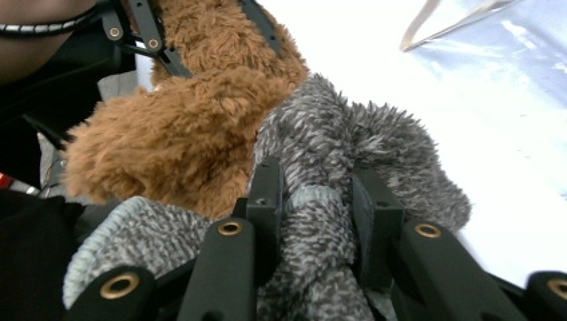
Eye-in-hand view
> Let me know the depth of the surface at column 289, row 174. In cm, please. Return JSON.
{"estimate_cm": 9.7}
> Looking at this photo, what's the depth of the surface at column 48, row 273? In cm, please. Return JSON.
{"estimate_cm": 25.0}
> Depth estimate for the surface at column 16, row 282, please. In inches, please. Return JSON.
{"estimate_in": 9.2}
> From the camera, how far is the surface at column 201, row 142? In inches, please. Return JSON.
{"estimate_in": 6.1}
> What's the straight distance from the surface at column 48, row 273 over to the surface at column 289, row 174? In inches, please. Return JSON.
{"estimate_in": 10.7}
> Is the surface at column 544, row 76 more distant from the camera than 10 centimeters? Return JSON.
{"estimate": true}
